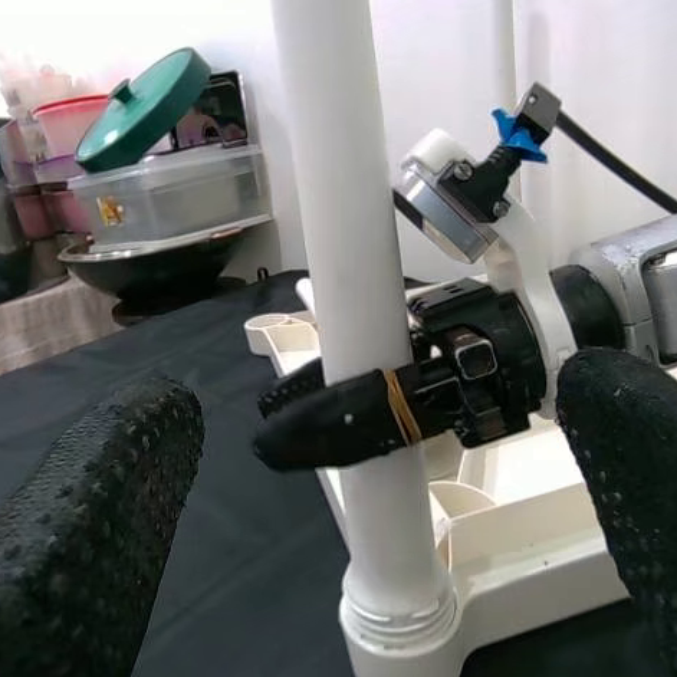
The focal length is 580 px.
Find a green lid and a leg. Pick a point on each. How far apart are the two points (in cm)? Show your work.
Green lid: pixel (145, 128), depth ≈ 91.7 cm
Leg: pixel (351, 316), depth ≈ 21.0 cm
Offset across the image ≈ 45.7 cm
Depth offset = 91.7 - 21.0 = 70.7 cm
Total distance = √(offset across the image² + depth offset²) = √(45.7² + 70.7²) = 84.2 cm
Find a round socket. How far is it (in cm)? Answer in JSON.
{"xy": [403, 634], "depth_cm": 24.2}
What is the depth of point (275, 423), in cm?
20.8
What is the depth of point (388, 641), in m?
0.243
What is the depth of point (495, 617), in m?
0.268
